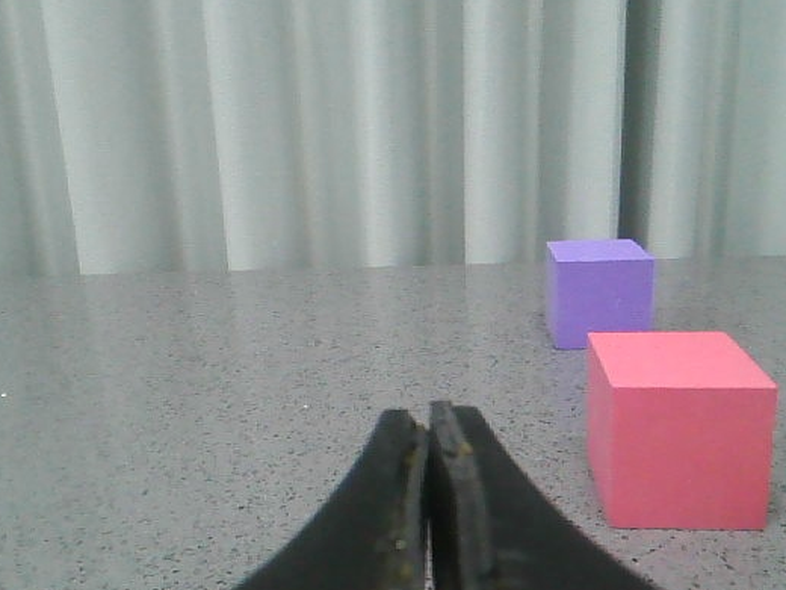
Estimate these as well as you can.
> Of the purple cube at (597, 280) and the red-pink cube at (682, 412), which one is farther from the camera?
purple cube
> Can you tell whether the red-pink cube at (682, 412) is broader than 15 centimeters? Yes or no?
no
